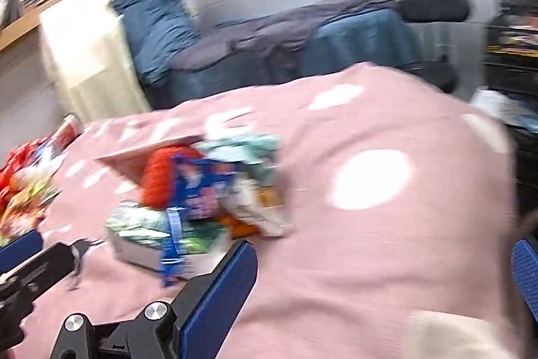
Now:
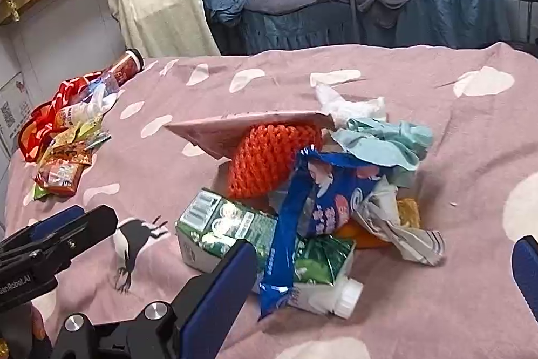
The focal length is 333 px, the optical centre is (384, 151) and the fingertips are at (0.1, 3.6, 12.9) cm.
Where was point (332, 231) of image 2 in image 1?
[207, 216]
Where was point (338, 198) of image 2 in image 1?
[203, 189]
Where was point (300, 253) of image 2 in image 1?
[186, 234]
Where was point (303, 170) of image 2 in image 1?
[179, 171]
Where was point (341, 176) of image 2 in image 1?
[203, 173]
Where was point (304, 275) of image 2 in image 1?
[189, 249]
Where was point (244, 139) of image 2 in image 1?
[147, 161]
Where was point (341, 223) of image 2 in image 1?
[211, 209]
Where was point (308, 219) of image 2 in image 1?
[186, 206]
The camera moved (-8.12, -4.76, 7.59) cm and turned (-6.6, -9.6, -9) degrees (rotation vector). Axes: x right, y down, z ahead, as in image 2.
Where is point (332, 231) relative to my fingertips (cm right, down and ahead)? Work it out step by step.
In image 1: (207, 216)
Lens distortion: noticeable, but triangulation still works here
With the camera's turn undone = (207, 216) rotated by (6.6, 9.6, 9) degrees = (270, 152)
Shift in y = 152 - 231 = -79 px
Pixels from centre = 152 - 151 = 1 px
Depth = (focal length * move down - pixels from centre * move ahead) / shift = (333 * (-4.76) - 1 * 7.59) / (-79) = (-1585.08 - 7.59) / (-79) = -1592.67 / (-79) = 20.2 cm
Right of the camera: about -3.3 cm
Down from the camera: about 5.1 cm
Offset = (right, down, depth) - fingertips = (-3.3, 5.1, 20.2) - (0.1, 3.6, 12.9) = (-3.4, 1.5, 7.3) cm
Between the fingers? no
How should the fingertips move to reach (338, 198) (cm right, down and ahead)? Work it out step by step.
In image 1: (203, 189)
Lens distortion: noticeable, but triangulation still works here
With the camera's turn undone = (203, 189) rotated by (6.6, 9.6, 9) degrees = (269, 127)
Shift in y = 127 - 198 = -71 px
Pixels from centre = 127 - 151 = -24 px
Depth = (focal length * move down - pixels from centre * move ahead) / shift = (333 * (-4.76) - (-24) * 7.59) / (-71) = (-1585.08 - (-182.16)) / (-71) = -1402.92 / (-71) = 19.8 cm
Right of the camera = (x - centre x) * depth / focal length = (338 - 384) * 19.8 / 333 = -2.7 cm
Down from the camera = (y - centre y) * depth / focal length = (198 - 151) * 19.8 / 333 = 2.8 cm
Offset = (right, down, depth) - fingertips = (-2.7, 2.8, 19.8) - (0.1, 3.6, 12.9) = (-2.8, -0.8, 6.9) cm
Between the fingers? no
